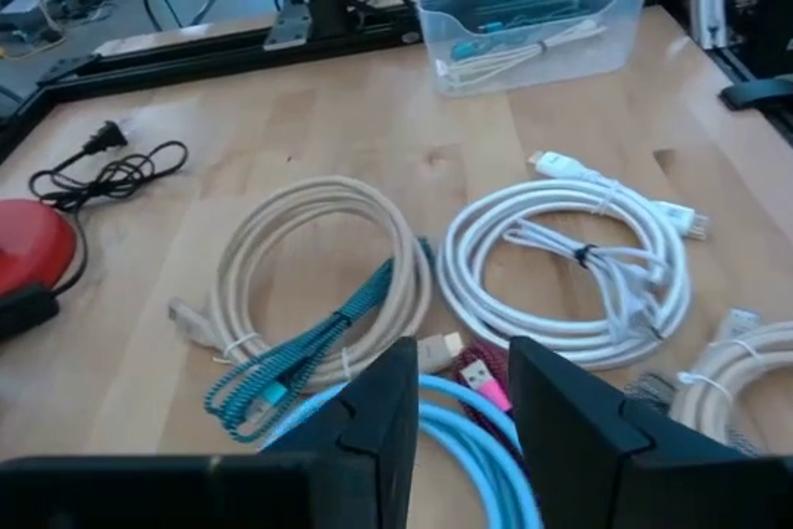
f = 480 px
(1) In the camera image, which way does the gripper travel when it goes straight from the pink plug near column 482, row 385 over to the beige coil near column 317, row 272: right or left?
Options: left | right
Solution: left
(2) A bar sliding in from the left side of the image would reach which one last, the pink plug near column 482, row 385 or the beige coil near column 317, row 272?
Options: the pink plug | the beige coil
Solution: the pink plug
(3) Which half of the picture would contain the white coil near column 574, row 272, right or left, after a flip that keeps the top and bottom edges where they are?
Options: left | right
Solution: left
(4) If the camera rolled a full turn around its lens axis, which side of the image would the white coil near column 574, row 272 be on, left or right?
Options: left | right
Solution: right
